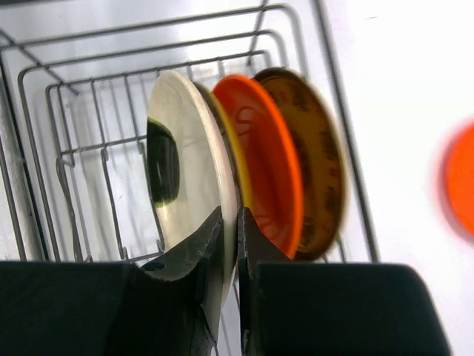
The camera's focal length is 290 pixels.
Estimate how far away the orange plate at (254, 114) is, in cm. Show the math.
Real size ≈ 12.2 cm
Edge pixels: (239, 75), (296, 250)
Size in the image = √((296 - 239)² + (250 - 75)²) = 184 px
Depth = focal length · real size / size in the image = 290 · 12.2 / 184 = 19.2 cm
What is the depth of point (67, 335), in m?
0.029
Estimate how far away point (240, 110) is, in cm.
20.7
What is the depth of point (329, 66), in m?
0.312
